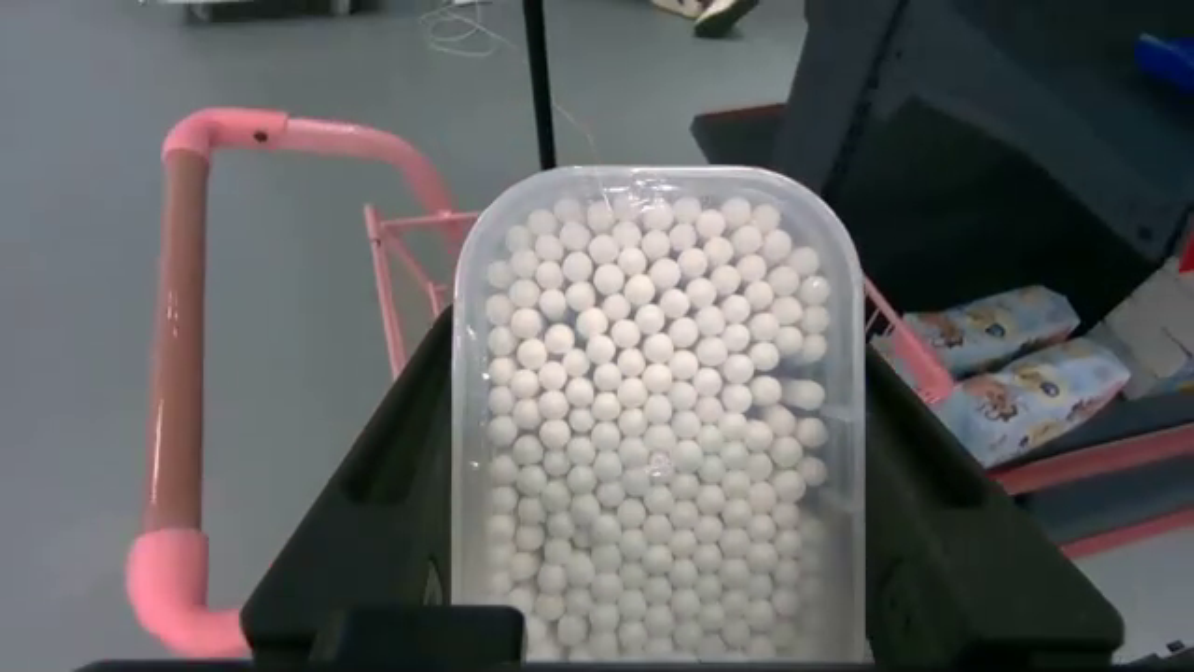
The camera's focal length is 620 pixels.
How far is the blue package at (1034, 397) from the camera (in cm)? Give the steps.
Real span: about 9.5 cm
Edge pixels: (1018, 360), (1052, 437)
Span in the image = sqrt((1052 - 1018)^2 + (437 - 360)^2) = 84 px
Distance from the camera = focal length * real span / span in the image = 620 * 9.5 / 84 = 70.1 cm
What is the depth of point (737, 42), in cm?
216.9
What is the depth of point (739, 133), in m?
1.062
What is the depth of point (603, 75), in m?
2.021
